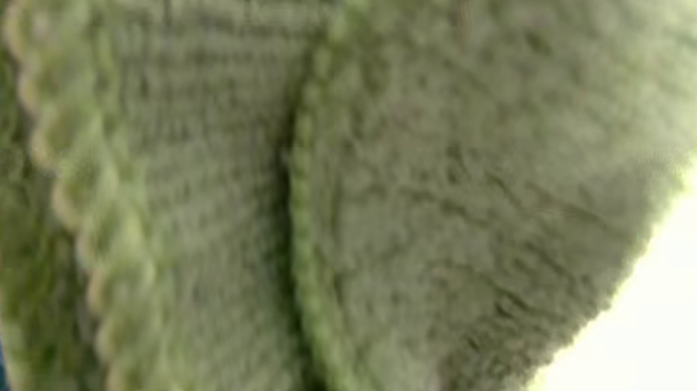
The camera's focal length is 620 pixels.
Tell me the distance from the camera to the surface at [216, 308].
1) 121 mm
2) 60 mm
2) 60 mm

Give the depth of the surface at [312, 284] relative to the camera.
1) 35 mm
2) 69 mm
2) 69 mm

What's the z-distance of the surface at [367, 340] from the camera?
1) 72 mm
2) 154 mm
3) 34 mm
1) 72 mm

What's the spatial distance between the surface at [216, 308] and the surface at [312, 284]?
13 mm

Judging from the image, how far is the surface at [306, 201] from the surface at [246, 40]?
18 mm

Depth estimate for the surface at [306, 201], please.
1) 131 mm
2) 69 mm
3) 249 mm
2) 69 mm

Please compute the straight-line distance between the surface at [331, 227] and the surface at [367, 340].
14 mm

